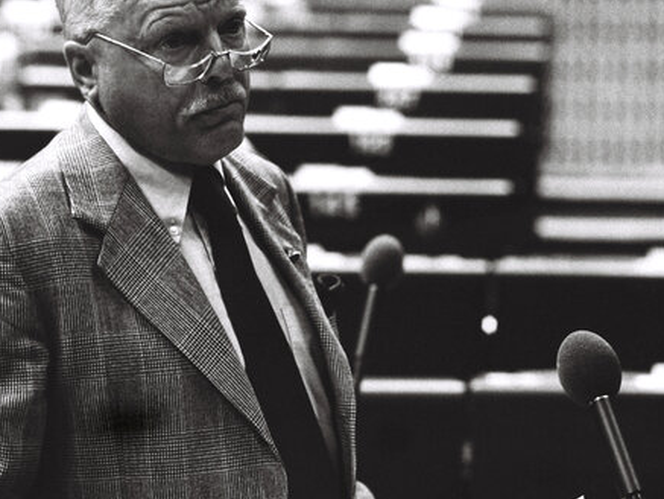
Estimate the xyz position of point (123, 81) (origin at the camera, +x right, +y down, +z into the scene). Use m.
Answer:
(-0.18, -0.15, 2.81)

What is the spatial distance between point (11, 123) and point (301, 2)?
18.5 feet

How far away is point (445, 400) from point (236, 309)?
378cm

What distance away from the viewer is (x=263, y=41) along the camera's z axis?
2.92m

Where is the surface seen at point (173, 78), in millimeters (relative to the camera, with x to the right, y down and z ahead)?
(-135, -146, 2775)

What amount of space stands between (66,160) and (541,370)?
5815mm

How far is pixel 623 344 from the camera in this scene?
857cm

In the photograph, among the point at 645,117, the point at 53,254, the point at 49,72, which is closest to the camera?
the point at 53,254

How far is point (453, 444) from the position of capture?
6.65 metres

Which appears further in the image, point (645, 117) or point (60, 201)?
point (645, 117)

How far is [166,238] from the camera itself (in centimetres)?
282

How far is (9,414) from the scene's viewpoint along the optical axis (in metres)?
2.60

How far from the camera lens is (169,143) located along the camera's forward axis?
9.32 feet

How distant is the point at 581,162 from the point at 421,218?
19.5 feet

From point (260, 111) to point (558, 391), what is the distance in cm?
752

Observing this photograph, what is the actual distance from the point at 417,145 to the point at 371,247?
9380 mm

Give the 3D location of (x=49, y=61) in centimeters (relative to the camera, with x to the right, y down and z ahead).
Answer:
(-131, -87, 1500)

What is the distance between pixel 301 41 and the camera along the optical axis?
15850mm

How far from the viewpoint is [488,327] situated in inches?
321

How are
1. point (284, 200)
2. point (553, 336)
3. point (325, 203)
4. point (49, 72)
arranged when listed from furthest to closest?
point (49, 72)
point (325, 203)
point (553, 336)
point (284, 200)

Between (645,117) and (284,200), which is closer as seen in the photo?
(284,200)

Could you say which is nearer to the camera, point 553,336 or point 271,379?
point 271,379

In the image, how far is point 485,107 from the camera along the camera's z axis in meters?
14.7
